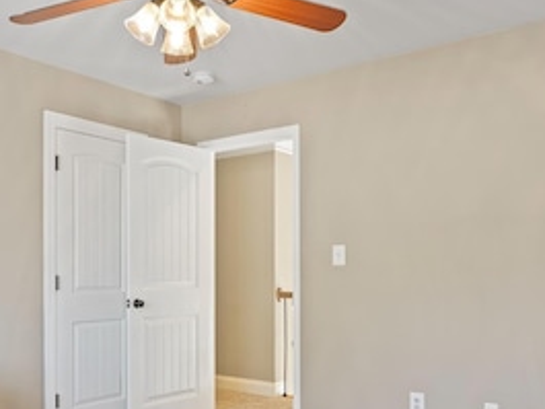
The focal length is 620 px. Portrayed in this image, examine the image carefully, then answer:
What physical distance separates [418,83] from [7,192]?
8.19 feet

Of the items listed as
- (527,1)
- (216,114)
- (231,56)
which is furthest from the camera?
(216,114)

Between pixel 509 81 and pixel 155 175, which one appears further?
pixel 155 175

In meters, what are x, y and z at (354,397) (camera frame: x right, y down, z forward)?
(0.51, 1.23, 3.89)

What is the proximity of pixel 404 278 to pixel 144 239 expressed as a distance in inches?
66.7

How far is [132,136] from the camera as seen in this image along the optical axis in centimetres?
415

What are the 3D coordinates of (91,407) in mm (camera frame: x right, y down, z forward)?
(-1190, 1335, 3830)

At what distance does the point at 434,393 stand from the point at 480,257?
818mm

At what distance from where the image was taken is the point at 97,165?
4.04 metres

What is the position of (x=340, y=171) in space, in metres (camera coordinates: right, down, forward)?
(0.41, -0.19, 4.13)

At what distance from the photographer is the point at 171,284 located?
431 cm

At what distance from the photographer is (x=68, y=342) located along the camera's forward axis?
3728mm

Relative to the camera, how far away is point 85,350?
3829 millimetres

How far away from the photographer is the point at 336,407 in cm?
395

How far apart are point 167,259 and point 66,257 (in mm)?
766

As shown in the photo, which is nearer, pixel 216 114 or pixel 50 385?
pixel 50 385

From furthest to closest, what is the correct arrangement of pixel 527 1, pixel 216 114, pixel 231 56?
pixel 216 114 → pixel 231 56 → pixel 527 1

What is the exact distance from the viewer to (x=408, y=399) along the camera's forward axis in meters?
3.70

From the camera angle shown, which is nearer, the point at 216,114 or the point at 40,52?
the point at 40,52

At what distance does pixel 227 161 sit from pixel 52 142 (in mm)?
2418

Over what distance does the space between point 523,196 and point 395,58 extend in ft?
3.71

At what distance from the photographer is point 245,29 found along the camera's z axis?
135 inches

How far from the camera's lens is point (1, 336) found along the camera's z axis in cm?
339
